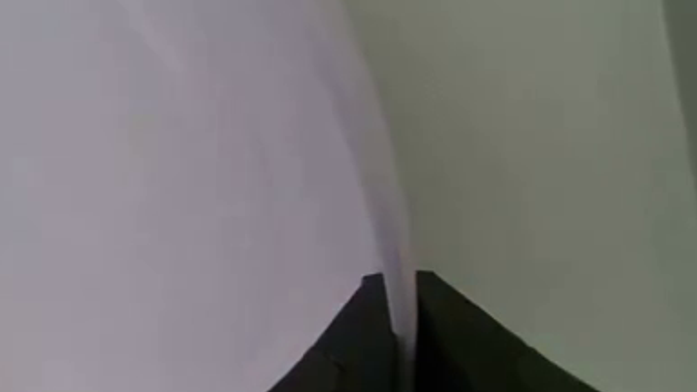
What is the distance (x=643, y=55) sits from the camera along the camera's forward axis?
0.157 m

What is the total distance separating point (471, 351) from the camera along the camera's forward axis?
74 mm

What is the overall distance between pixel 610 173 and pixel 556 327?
1.77 inches

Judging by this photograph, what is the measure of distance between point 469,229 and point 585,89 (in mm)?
50

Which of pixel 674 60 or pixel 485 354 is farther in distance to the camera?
pixel 674 60

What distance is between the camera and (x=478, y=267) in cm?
17.1

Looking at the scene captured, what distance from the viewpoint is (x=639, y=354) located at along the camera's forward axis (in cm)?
15.9

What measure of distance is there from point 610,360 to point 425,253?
5.8cm

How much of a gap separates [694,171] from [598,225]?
0.027 m

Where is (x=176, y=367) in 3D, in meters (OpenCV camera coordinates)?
(-0.044, 0.044, 0.149)

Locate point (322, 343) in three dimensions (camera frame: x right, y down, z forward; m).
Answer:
(-0.003, 0.019, 0.077)

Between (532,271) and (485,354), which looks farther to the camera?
(532,271)

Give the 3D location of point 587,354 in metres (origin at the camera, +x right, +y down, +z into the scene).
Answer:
(0.066, 0.044, 0.163)

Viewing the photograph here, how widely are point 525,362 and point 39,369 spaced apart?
0.145m

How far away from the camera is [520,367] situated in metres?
0.070

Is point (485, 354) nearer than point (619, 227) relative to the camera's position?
Yes

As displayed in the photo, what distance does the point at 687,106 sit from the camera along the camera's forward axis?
0.154 meters

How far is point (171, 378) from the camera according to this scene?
0.150 m

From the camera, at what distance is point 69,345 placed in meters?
0.158

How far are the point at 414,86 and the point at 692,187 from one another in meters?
0.079

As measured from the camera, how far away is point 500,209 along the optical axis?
0.555 ft
